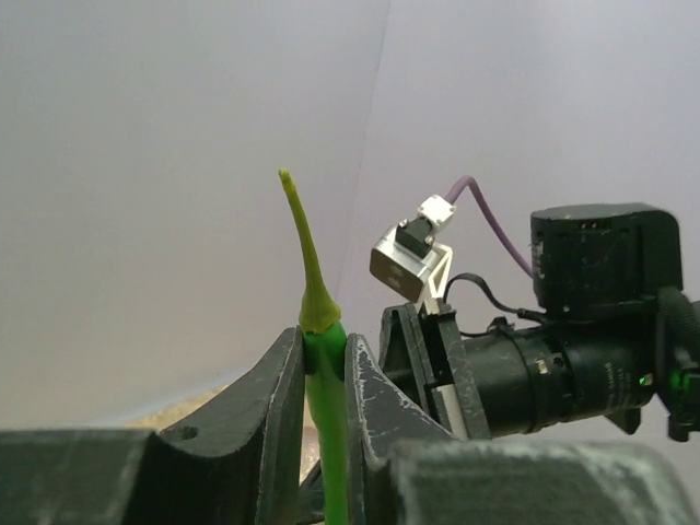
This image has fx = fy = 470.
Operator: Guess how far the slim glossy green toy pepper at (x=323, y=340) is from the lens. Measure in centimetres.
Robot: I'd estimate 13.5 cm.
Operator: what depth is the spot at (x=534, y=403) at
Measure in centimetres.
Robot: That's 25.1 cm.
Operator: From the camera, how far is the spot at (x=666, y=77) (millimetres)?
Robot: That's 569 mm.
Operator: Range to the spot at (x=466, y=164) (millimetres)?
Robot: I'd estimate 735 mm.
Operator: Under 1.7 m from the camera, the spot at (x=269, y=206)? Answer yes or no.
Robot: yes
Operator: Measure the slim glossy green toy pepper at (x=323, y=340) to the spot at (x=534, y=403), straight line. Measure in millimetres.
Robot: My estimate is 166 mm.
